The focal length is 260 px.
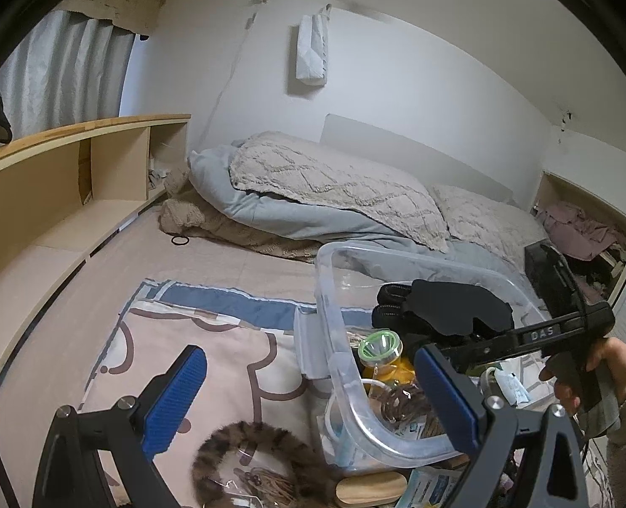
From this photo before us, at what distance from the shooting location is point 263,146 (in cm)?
70.4

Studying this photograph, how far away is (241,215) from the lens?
604mm

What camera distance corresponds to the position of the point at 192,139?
3.068ft

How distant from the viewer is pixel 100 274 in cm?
40.3

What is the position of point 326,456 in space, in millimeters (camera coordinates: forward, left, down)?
(222, -16, 222)

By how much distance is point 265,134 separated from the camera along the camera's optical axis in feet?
2.763

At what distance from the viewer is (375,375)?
253 mm

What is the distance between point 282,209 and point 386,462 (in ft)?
1.911

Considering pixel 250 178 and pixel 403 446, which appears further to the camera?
pixel 250 178

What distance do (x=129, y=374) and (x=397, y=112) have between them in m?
1.215

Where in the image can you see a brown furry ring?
(265, 471)

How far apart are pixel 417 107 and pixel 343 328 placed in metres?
1.127

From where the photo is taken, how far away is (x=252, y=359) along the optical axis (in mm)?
358

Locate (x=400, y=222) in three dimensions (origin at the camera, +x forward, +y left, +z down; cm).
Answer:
(71.0, -25.1, -9.4)

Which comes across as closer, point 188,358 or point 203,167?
point 188,358

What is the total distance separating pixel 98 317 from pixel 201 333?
0.639 feet

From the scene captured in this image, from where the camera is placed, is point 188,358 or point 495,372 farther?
point 495,372

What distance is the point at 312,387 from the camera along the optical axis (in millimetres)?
346

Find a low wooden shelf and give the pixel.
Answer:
(58, 189)

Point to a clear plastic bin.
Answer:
(332, 290)
